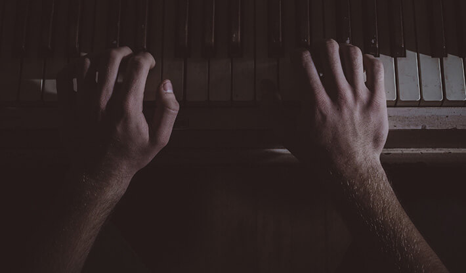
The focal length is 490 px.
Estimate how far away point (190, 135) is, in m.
0.498
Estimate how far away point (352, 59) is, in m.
0.420
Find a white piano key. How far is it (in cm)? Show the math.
Location: (408, 80)
Endpoints: (407, 50), (409, 105)
Size in the image = sqrt((409 - 407)**2 + (105 - 50)**2) = 55 px
Real size ~ 5.2 cm
Distance = focal length * real size / size in the image = 490 * 5.2 / 55 = 46.3 cm
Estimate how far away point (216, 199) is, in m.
0.553
